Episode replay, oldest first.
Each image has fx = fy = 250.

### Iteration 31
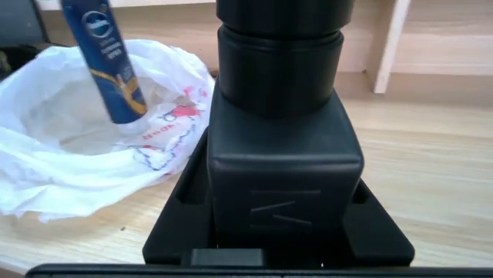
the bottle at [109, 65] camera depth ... 32 centimetres
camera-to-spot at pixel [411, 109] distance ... 39 centimetres
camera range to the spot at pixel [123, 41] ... 35 centimetres

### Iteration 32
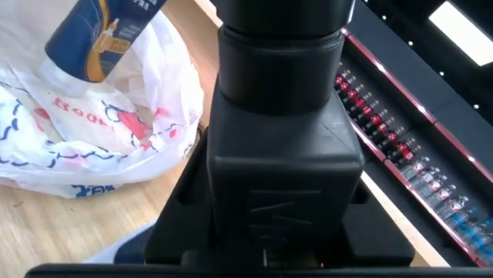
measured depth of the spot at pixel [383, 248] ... 7 centimetres
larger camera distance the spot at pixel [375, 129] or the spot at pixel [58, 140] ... The spot at pixel [375, 129]
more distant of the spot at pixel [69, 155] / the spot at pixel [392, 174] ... The spot at pixel [392, 174]
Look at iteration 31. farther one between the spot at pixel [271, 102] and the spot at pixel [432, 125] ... The spot at pixel [432, 125]
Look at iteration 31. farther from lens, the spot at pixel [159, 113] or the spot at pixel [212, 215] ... The spot at pixel [159, 113]
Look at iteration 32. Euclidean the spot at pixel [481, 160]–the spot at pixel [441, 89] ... 48 centimetres
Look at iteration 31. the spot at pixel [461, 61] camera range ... 46 centimetres
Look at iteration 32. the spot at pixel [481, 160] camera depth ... 152 centimetres
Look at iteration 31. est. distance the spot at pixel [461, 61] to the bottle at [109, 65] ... 59 centimetres
